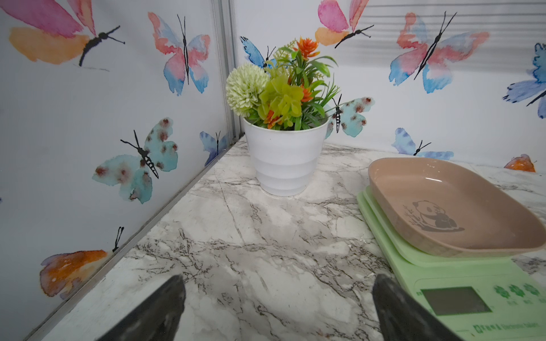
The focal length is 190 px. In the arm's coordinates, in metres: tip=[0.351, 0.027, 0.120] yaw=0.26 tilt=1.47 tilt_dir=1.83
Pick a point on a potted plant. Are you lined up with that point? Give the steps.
Potted plant: at (285, 159)
Going straight down, the gripper lands: below the image
Offset right in the image ~ 0.013 m
Offset up in the image ~ 0.174 m
Image right, in the arm's axes = (cos(yaw), sin(yaw)) = (cos(0.26), sin(0.26)) = (0.966, 0.257)
Image up, in the arm's axes = (-sin(yaw), cos(yaw)) = (-0.257, 0.966)
Move = offset right * image right + offset up * image up = 0.013 * (0.966, 0.257) + 0.174 * (-0.257, 0.966) = (-0.032, 0.171) m
Goal = tip + move = (0.351, 0.027) + (-0.032, 0.171) = (0.319, 0.198) m
Length of the move = sqrt((-0.032)**2 + 0.171**2) = 0.174 m
Lined up (within 0.02 m)? 0.174 >= 0.02, so no
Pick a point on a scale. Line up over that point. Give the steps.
Scale: at (460, 283)
Going straight down, the gripper lands: below the image
Offset right in the image ~ 0.182 m
Offset up in the image ~ 0.051 m
Image right, in the arm's axes = (cos(yaw), sin(yaw)) = (cos(0.26), sin(0.26)) = (0.966, 0.257)
Image up, in the arm's axes = (-sin(yaw), cos(yaw)) = (-0.257, 0.966)
Move = offset right * image right + offset up * image up = 0.182 * (0.966, 0.257) + 0.051 * (-0.257, 0.966) = (0.163, 0.096) m
Goal = tip + move = (0.351, 0.027) + (0.163, 0.096) = (0.514, 0.123) m
Length of the move = sqrt(0.163**2 + 0.096**2) = 0.189 m
Lined up already (within 0.02 m)? 0.189 >= 0.02, so no
